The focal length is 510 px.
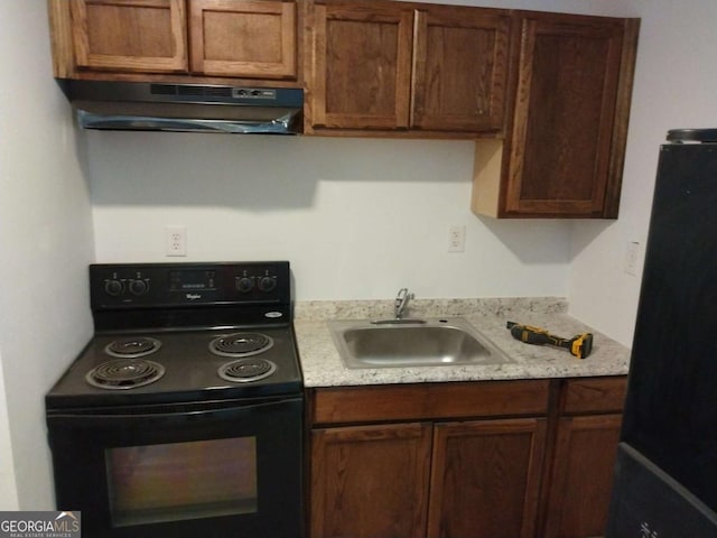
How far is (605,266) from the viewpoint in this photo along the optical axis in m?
2.06

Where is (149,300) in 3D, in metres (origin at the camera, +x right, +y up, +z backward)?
(-0.81, -0.12, -1.99)

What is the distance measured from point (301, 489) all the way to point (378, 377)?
446 millimetres

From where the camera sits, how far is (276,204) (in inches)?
82.5

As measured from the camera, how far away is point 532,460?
181 cm

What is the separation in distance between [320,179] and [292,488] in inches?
46.1

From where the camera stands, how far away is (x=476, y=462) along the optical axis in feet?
5.84

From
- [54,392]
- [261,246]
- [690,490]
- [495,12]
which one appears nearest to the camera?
[690,490]

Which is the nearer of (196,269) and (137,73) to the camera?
(137,73)

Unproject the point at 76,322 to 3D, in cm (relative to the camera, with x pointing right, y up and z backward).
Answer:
(-99, -19, -179)

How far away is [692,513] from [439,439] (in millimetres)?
1043

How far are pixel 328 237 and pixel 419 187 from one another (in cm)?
44

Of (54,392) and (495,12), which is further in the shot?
(495,12)

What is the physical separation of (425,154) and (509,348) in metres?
0.86

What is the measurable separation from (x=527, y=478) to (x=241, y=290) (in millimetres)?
1276

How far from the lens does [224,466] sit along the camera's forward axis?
1.63 meters

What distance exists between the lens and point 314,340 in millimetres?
1952

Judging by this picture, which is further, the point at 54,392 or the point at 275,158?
the point at 275,158

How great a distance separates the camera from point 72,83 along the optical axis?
1.61m

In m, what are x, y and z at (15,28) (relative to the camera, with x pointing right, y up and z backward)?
(-0.89, 0.63, -1.33)

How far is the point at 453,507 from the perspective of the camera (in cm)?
181

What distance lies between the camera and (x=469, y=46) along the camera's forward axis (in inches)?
71.1

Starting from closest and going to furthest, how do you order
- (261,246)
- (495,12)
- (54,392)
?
(54,392), (495,12), (261,246)
